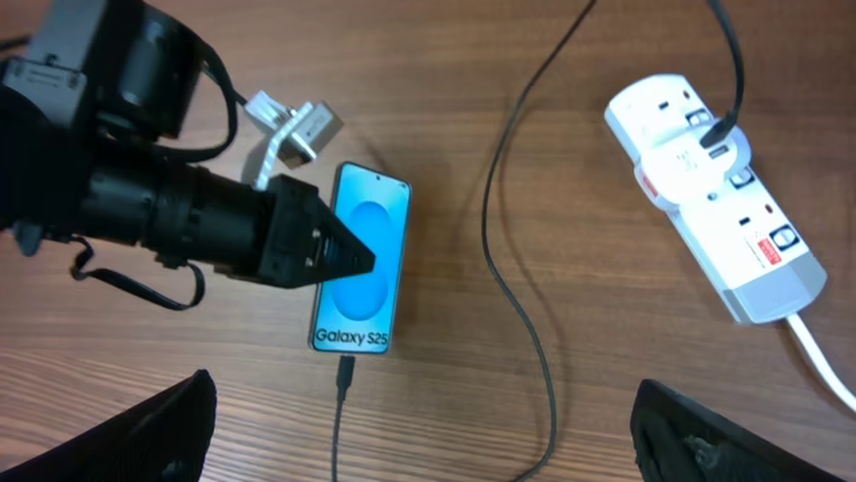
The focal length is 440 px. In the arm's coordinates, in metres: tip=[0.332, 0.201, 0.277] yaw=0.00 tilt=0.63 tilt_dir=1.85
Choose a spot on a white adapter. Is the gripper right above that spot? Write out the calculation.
White adapter: at (763, 268)
Where the gripper would land: (490, 339)
Error right in the image ≈ 0.199 m
Error up in the image ≈ 0.054 m
Image right, in the arm's axes = (cos(yaw), sin(yaw)) = (cos(0.00), sin(0.00)) = (1.000, 0.000)
Image up, in the arm's axes = (-sin(yaw), cos(yaw)) = (0.000, 1.000)
Move = error right × image right + error up × image up = 0.199 × (1.000, 0.000) + 0.054 × (0.000, 1.000) = (0.199, 0.054) m
New position = tip + move = (0.332, 0.201) + (0.199, 0.054) = (0.531, 0.255) m
Distance to move = √(0.199² + 0.054²) = 0.206 m
Lined up (within 0.02 m)? 0.206 ≥ 0.02, so no
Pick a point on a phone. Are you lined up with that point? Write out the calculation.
Phone: at (355, 300)
Where the gripper would land: (490, 339)
Error right in the image ≈ -0.104 m
Error up in the image ≈ 0.030 m
Image right, in the arm's axes = (cos(yaw), sin(yaw)) = (cos(0.00), sin(0.00)) = (1.000, 0.000)
Image up, in the arm's axes = (-sin(yaw), cos(yaw)) = (0.000, 1.000)
Move = error right × image right + error up × image up = -0.104 × (1.000, 0.000) + 0.030 × (0.000, 1.000) = (-0.104, 0.030) m
New position = tip + move = (0.332, 0.201) + (-0.104, 0.030) = (0.228, 0.231) m
Distance to move = √((-0.104)² + 0.030²) = 0.108 m
Lined up (within 0.02 m)? 0.108 ≥ 0.02, so no
